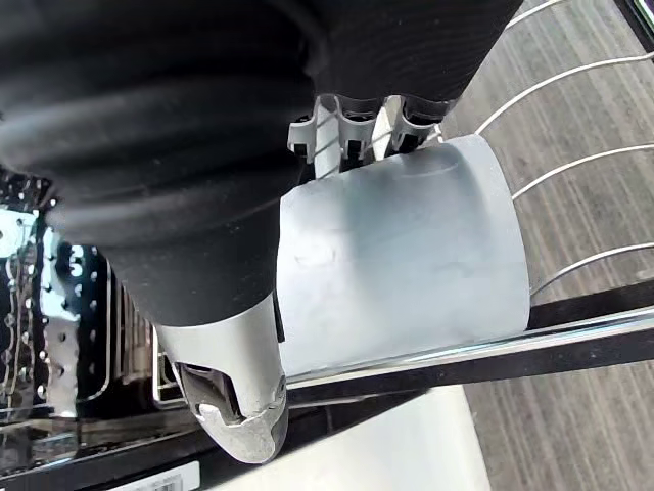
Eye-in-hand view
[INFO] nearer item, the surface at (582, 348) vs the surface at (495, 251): the surface at (495, 251)
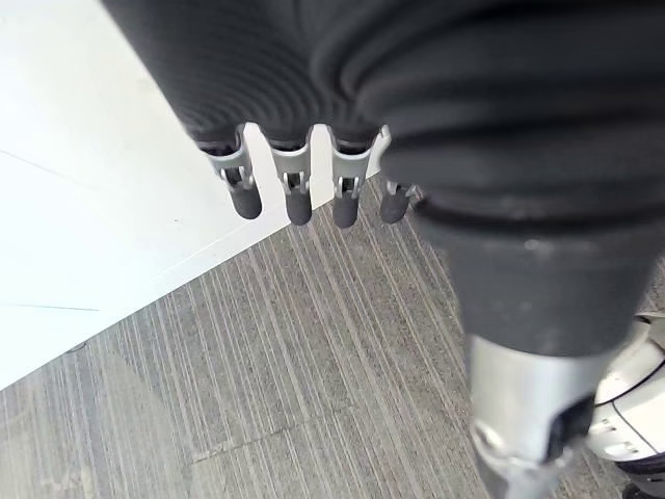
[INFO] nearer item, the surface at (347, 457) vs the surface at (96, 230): the surface at (96, 230)
